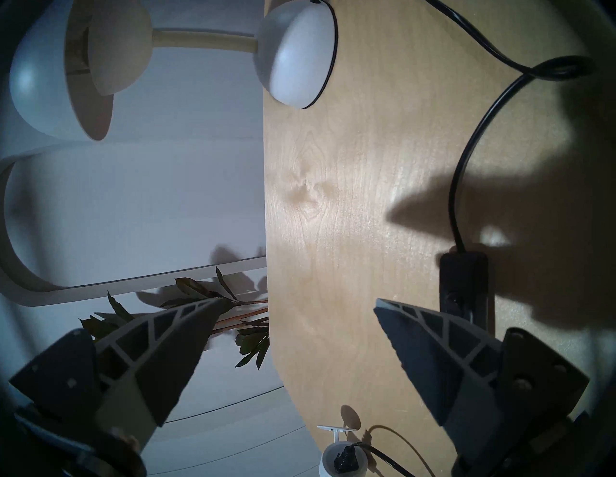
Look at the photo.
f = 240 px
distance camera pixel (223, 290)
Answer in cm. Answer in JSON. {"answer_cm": 139.4}
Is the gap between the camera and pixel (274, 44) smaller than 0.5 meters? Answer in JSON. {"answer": true}
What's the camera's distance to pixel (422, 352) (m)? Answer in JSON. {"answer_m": 0.075}
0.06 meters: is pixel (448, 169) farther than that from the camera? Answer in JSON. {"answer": true}
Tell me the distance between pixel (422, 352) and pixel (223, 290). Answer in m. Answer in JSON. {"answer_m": 1.451}
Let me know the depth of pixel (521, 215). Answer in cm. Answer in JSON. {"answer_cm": 10.0}
